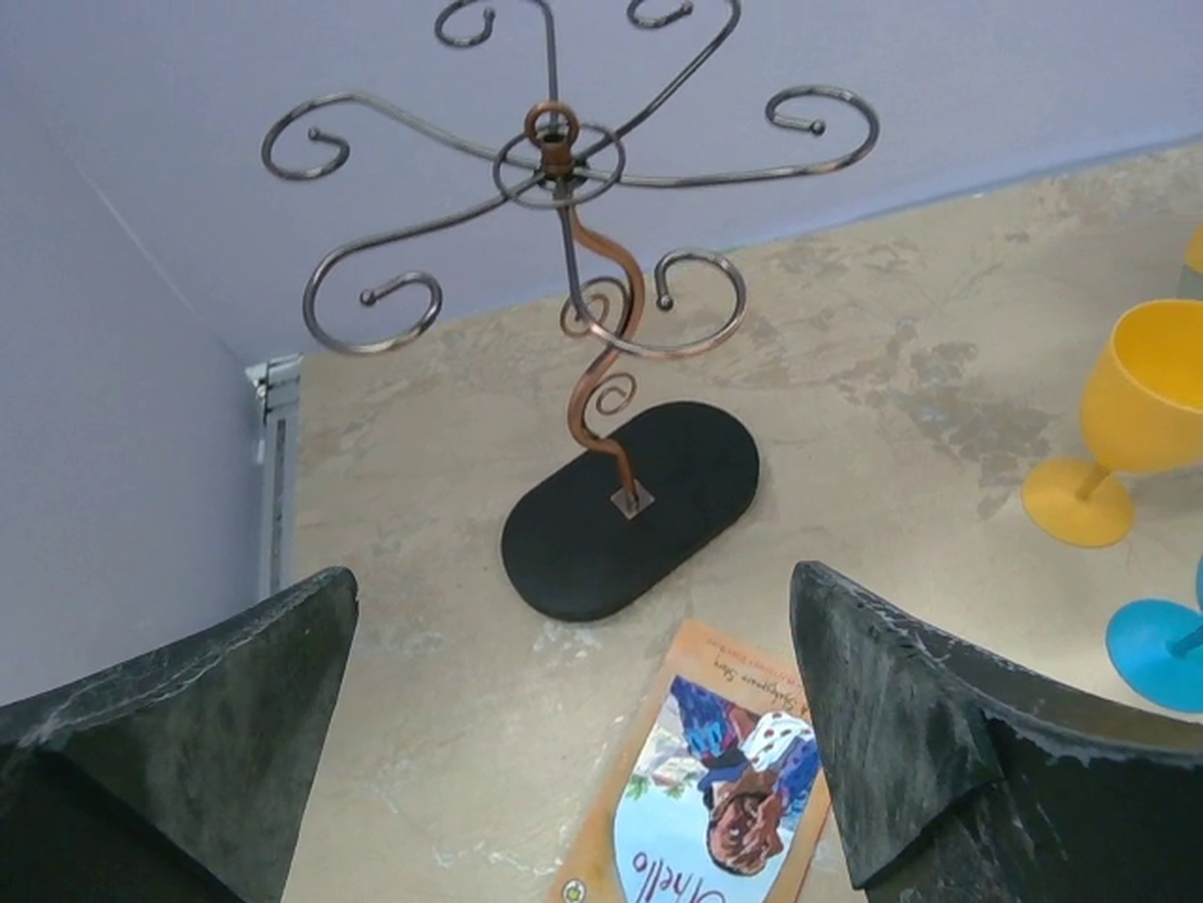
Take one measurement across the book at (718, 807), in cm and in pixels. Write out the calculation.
Real size ≈ 13.0 cm
Edge pixels: (618, 758), (813, 855)
Size in pixels = sqrt((813 - 618)^2 + (855 - 758)^2) = 218 px
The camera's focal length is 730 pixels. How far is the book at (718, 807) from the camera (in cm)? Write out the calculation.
Distance from the camera = focal length * real size / size in pixels = 730 * 13.0 / 218 = 43.5 cm
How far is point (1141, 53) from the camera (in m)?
0.68
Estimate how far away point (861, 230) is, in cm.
72.1
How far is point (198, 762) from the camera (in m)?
0.09
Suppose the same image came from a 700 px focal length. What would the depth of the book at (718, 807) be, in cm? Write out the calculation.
Distance from the camera = focal length * real size / size in pixels = 700 * 13.0 / 218 = 41.7 cm
